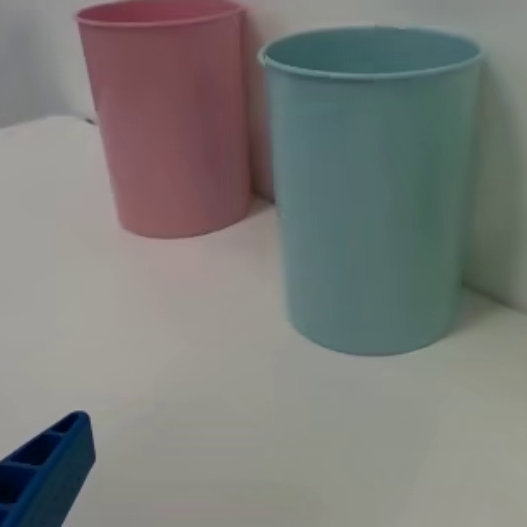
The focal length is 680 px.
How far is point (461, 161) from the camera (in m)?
0.48
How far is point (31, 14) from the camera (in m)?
1.08
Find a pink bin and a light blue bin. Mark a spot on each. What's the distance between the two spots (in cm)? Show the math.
Pink bin: pixel (168, 98), depth: about 64.6 cm
Light blue bin: pixel (372, 158), depth: about 45.1 cm
Offset across the image: about 20.2 cm
Depth offset = 64.6 - 45.1 = 19.5 cm
Total distance = sqrt(offset across the image^2 + depth offset^2) = sqrt(20.2^2 + 19.5^2) = 28.1 cm
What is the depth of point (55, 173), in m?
0.89
